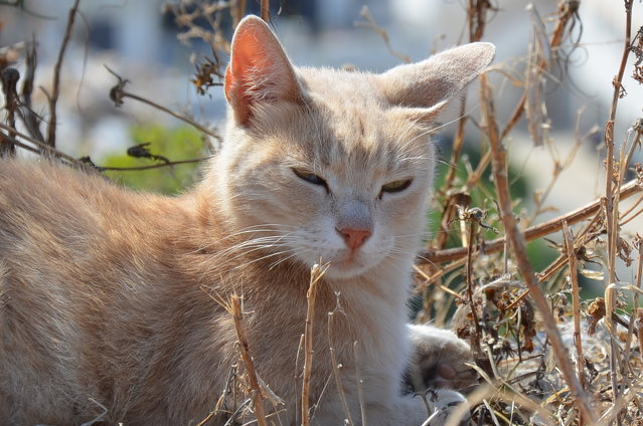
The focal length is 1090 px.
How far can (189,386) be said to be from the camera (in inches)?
111

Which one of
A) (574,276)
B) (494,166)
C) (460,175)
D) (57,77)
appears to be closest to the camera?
(494,166)

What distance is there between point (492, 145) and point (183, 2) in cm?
225

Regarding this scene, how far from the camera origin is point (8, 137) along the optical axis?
11.9 ft

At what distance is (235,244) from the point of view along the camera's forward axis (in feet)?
9.81

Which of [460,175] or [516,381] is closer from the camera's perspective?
[516,381]

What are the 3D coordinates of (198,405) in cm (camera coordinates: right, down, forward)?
(-31, 49, 282)

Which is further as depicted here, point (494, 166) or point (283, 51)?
point (283, 51)

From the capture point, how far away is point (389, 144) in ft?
9.57

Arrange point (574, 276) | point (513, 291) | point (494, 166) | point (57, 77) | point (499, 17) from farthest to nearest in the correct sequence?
point (499, 17), point (57, 77), point (513, 291), point (574, 276), point (494, 166)

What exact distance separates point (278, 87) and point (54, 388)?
976 mm

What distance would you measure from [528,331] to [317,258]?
705 millimetres

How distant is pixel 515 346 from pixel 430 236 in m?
0.43

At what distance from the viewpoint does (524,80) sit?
351 cm

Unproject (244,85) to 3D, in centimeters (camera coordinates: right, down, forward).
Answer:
(-21, -35, 299)

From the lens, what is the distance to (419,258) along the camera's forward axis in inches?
141

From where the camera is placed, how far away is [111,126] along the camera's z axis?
38.4ft

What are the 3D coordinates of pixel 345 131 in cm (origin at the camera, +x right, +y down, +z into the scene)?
(6, -22, 290)

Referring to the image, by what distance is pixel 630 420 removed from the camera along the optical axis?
263 centimetres

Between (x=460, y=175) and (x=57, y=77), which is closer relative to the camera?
(x=57, y=77)

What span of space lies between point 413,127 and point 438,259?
754mm

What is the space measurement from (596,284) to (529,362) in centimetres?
652

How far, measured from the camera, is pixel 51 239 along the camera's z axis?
2.89 meters
